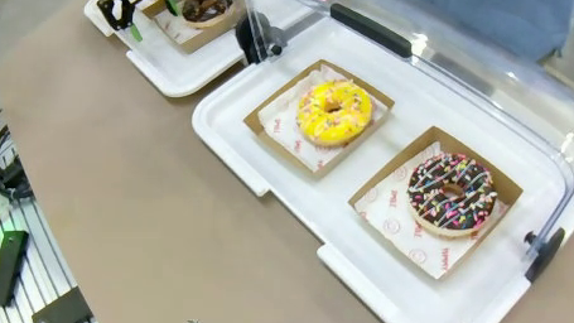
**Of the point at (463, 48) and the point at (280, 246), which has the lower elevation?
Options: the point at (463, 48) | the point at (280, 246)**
the point at (280, 246)

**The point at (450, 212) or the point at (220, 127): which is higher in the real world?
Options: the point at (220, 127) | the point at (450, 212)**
the point at (450, 212)

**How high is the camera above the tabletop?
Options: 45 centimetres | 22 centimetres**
45 centimetres

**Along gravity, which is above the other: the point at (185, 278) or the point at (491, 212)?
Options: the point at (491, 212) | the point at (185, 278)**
the point at (491, 212)

